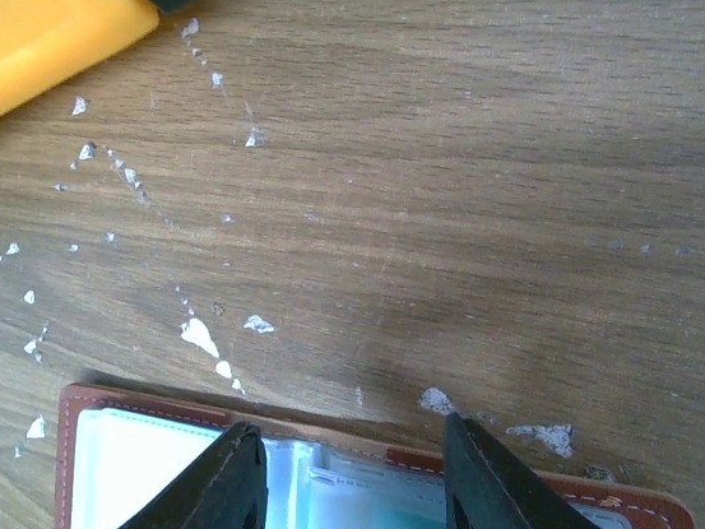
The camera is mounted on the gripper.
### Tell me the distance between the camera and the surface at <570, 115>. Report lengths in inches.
4.1

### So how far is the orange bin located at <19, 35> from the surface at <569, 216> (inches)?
5.1

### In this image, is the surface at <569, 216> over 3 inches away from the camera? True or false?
true

